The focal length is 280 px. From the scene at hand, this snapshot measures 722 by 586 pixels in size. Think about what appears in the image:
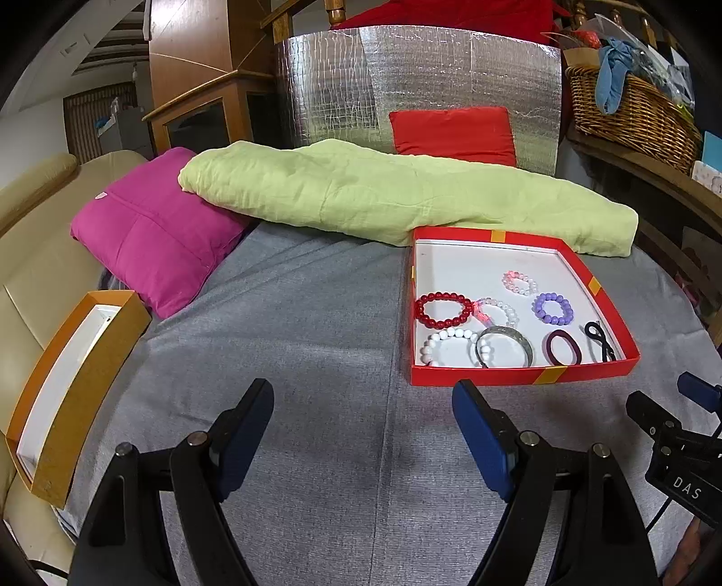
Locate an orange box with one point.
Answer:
(68,383)

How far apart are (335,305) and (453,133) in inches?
29.30

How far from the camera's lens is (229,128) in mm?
664

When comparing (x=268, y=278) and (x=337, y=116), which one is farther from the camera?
(x=337, y=116)

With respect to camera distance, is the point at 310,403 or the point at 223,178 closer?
the point at 310,403

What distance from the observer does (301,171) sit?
0.398 meters

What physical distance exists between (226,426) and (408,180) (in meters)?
0.424

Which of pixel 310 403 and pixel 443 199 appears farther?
pixel 443 199

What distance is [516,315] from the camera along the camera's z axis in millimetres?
283

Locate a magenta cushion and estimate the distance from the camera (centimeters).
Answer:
[149, 235], 35.4 centimeters

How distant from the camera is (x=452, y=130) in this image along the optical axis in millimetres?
710

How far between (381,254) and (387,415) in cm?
26.0

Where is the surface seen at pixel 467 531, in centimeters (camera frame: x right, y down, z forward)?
(7.5, 15.5, 13.7)

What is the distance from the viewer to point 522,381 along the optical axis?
21.7 cm

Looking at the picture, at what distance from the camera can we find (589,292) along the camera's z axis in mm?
290

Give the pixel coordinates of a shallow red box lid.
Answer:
[479,377]

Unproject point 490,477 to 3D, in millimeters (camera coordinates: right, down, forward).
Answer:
(39, 50, 65)

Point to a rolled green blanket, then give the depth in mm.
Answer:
[384, 199], 381 mm

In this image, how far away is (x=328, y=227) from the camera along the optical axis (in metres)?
0.412

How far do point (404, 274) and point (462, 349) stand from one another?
14.8cm

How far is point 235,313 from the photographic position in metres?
0.332
